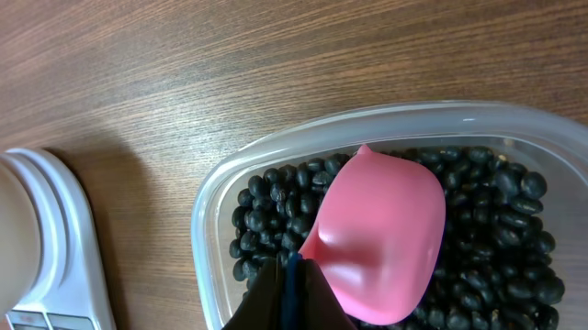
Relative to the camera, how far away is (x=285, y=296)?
77 millimetres

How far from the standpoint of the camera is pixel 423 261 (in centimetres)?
11.7

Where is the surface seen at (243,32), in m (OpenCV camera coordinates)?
(-0.032, -0.089, 0.199)

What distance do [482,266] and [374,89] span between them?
104 mm

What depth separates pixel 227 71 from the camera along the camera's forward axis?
8.13 inches

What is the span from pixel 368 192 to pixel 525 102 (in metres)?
0.096

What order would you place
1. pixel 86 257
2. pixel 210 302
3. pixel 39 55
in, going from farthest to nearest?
pixel 39 55
pixel 86 257
pixel 210 302

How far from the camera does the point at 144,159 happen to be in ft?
0.803

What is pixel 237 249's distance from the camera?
15.0 centimetres

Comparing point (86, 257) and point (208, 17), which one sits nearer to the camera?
point (208, 17)

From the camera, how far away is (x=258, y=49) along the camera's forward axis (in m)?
0.196

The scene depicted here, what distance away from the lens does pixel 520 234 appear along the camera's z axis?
0.121 meters

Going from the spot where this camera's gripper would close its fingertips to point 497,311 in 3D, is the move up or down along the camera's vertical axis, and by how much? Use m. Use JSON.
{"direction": "down", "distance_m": 0.027}

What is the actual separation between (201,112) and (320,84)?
0.091 m

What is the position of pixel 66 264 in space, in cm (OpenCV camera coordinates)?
(-19.6, 8.8, 25.8)

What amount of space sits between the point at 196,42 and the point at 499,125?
0.197m

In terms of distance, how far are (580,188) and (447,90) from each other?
7.6cm

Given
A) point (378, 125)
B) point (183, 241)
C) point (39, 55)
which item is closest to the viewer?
point (378, 125)

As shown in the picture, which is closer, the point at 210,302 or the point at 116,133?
the point at 210,302

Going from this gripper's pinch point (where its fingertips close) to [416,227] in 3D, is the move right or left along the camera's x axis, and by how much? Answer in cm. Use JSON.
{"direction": "right", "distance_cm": 5.0}

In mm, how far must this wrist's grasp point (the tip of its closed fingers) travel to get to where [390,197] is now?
52

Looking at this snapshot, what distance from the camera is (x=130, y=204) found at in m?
0.257

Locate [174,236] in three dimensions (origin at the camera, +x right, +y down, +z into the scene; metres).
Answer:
(-0.095, 0.059, 0.241)

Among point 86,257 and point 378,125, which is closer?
point 378,125

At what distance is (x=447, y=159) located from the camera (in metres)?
0.132

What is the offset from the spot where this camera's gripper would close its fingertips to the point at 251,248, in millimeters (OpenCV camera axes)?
(-20, 7, 54)
